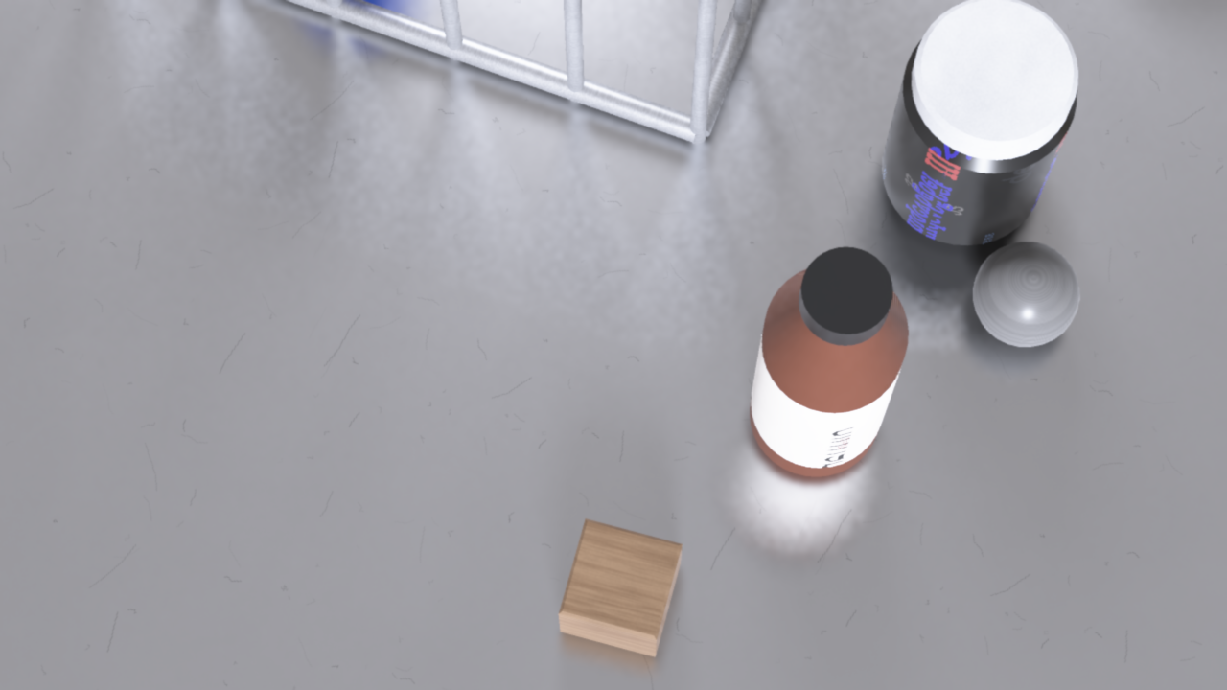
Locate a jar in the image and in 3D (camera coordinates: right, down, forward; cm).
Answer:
[980,121], at (12.8, -7.8, 96.3)

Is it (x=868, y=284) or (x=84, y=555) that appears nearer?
(x=868, y=284)

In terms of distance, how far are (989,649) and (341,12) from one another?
1.153 feet

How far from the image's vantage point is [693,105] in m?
1.038

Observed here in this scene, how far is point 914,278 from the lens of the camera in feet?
3.472

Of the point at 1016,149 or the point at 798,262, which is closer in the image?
the point at 1016,149

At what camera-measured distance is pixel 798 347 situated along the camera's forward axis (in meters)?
0.921

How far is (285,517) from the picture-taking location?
103.2 cm

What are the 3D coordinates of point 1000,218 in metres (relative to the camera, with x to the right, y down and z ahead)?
(0.145, -0.047, 1.031)

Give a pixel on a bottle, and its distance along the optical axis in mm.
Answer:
(827, 363), 918 mm

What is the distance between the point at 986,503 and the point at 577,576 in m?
0.161

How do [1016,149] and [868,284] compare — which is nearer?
[868,284]

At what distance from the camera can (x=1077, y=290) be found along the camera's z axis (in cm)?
102.8

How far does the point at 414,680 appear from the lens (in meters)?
1.014

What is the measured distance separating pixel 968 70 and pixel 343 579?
0.297 metres

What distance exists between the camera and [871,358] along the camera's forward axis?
3.017 feet

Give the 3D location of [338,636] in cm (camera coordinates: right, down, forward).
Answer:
(-10.2, 10.8, 101.9)

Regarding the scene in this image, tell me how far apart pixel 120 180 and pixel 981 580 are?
14.38 inches

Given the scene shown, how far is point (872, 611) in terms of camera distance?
1.021 metres
